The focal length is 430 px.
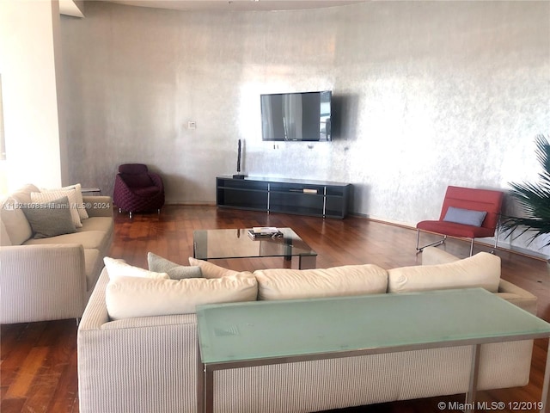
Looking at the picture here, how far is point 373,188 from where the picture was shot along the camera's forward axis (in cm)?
698

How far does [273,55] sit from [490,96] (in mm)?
3725

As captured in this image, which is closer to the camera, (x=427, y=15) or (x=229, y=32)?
(x=427, y=15)

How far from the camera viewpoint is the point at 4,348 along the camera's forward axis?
2.63 meters

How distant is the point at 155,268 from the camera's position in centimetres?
206

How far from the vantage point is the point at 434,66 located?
6016 mm

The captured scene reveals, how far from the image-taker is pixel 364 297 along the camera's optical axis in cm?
192

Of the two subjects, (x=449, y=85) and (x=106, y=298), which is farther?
(x=449, y=85)

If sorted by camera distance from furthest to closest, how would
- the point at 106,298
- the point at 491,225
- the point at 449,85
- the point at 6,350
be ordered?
the point at 449,85, the point at 491,225, the point at 6,350, the point at 106,298

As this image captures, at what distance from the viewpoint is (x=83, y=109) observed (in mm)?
7359

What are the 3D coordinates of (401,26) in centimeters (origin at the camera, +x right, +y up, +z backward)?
(189, 269, -636)

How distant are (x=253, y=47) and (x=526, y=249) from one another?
17.8 feet

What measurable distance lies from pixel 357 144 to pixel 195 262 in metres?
5.31

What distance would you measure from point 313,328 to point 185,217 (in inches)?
218

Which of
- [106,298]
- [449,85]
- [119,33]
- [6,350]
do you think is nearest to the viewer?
[106,298]

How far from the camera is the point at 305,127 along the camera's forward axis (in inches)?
284

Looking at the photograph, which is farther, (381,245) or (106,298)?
(381,245)

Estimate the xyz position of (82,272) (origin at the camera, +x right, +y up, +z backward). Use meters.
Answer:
(-1.25, -0.43, -2.77)

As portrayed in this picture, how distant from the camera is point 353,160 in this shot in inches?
281

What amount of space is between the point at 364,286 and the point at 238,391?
0.73 meters

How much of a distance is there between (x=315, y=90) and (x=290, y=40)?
3.37ft

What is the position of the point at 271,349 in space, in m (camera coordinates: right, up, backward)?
(-0.01, -0.48, -1.44)

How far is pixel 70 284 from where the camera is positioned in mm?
2732
